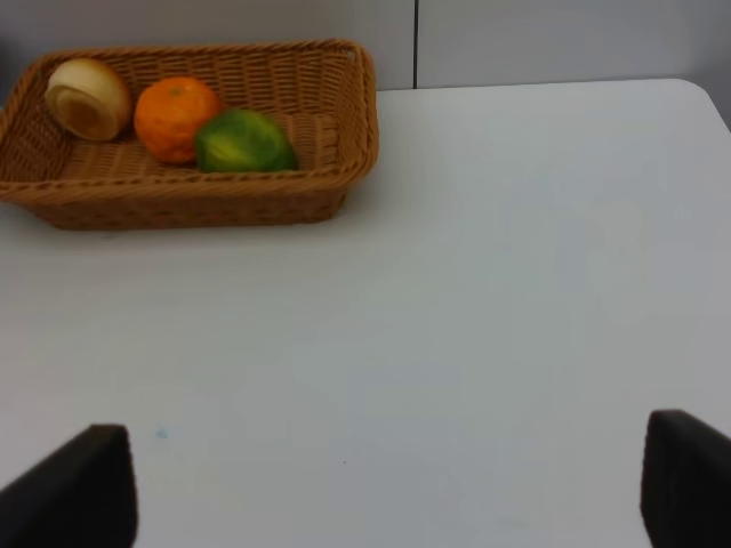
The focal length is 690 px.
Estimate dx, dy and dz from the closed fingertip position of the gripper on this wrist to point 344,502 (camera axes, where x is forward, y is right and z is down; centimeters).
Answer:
(27.0, -1.5, 9.6)

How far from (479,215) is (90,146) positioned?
345 mm

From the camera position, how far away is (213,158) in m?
0.507

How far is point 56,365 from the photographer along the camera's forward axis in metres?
0.462

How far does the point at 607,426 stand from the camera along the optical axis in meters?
0.416

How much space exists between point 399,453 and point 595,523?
11.3 cm

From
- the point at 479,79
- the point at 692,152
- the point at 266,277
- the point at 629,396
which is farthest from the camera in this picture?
the point at 479,79

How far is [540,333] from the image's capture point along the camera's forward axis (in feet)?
1.523

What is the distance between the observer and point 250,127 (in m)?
0.515

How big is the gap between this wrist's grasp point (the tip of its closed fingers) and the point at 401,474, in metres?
0.292

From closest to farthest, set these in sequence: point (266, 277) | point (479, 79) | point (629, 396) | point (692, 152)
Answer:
point (629, 396), point (266, 277), point (692, 152), point (479, 79)

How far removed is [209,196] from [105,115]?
15.8 cm

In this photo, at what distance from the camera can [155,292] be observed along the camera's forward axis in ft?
1.651

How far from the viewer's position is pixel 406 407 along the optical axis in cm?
43.0

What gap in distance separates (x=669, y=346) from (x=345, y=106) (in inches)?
12.83

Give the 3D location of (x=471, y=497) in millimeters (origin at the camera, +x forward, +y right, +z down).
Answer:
(389, 60, 123)

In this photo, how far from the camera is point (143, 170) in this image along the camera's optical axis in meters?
0.587

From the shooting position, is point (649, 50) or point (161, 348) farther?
point (649, 50)

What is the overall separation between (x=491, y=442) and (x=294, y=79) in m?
0.369

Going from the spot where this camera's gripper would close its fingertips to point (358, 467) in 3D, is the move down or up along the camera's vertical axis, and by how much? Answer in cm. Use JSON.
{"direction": "down", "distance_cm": 8.0}

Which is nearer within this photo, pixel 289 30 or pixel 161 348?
pixel 161 348

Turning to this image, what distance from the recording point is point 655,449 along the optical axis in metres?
0.114

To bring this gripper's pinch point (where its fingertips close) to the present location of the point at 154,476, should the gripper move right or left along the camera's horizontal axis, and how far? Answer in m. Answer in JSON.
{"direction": "left", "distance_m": 0.126}

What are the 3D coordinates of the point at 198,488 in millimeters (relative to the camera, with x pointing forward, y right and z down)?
(399, -95, 120)

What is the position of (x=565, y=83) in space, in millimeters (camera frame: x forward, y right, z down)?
(666, 194, -187)

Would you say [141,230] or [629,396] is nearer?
[629,396]

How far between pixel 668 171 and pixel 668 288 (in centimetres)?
13.3
